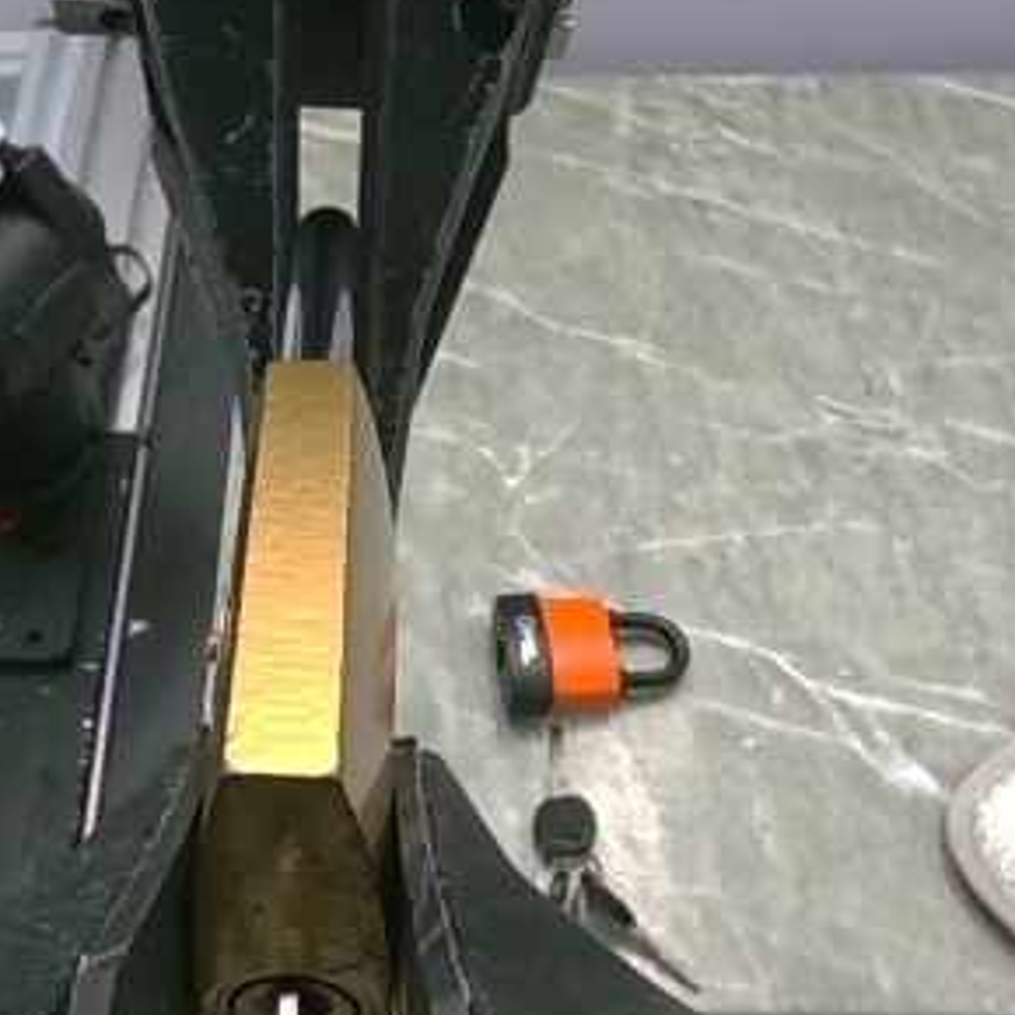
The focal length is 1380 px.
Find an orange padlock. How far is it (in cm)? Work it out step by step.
Location: (558, 645)
Edge pixels: (591, 596), (591, 708)
Apparent size = 708 - 596 = 112 px
Real size: about 4.3 cm
Depth = focal length * real size / apparent size = 1380 * 4.3 / 112 = 53.0 cm
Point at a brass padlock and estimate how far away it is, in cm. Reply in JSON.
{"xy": [295, 918], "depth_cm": 11.5}
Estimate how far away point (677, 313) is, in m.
0.622
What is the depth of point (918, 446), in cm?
57.8
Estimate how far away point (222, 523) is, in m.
0.577
